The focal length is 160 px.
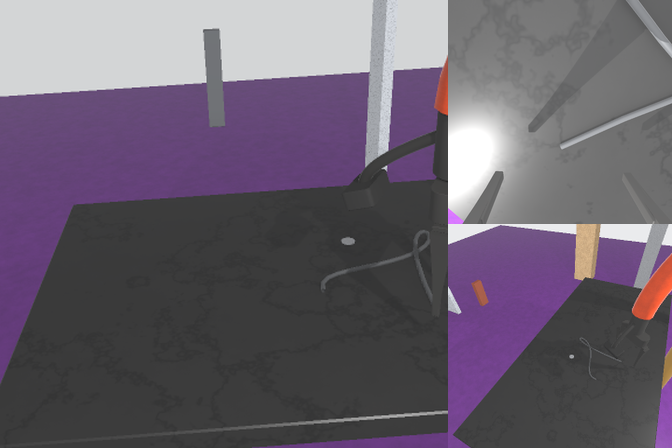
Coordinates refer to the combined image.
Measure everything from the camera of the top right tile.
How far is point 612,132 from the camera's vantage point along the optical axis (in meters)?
0.166

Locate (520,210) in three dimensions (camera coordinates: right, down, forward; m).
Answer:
(-0.050, 0.124, 0.194)

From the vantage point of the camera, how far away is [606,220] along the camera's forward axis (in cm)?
21.0

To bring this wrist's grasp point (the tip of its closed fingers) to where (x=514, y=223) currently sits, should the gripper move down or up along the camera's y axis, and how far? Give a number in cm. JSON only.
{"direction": "down", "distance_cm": 9.2}

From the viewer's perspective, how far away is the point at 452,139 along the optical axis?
0.509ft

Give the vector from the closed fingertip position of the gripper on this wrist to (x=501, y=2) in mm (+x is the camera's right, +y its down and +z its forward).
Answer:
(-49, -141, -15)

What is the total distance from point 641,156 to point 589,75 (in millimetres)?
110

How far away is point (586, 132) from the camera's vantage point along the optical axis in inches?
6.46

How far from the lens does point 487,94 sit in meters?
0.143

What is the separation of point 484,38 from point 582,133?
0.126 metres

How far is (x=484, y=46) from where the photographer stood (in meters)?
0.129

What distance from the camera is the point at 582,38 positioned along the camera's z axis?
0.134 m

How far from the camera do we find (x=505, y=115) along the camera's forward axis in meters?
0.151

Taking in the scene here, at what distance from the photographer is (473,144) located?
0.159 metres

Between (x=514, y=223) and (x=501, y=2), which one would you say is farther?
(x=514, y=223)

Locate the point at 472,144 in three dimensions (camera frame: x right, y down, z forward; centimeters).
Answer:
(-9.2, 3.4, 15.9)

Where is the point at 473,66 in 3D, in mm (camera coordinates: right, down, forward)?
(-77, -41, 133)

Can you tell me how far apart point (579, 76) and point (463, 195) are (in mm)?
192

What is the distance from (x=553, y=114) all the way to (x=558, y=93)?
2.2 centimetres

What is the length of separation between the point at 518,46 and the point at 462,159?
0.438ft

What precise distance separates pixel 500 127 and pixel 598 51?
11.8 centimetres
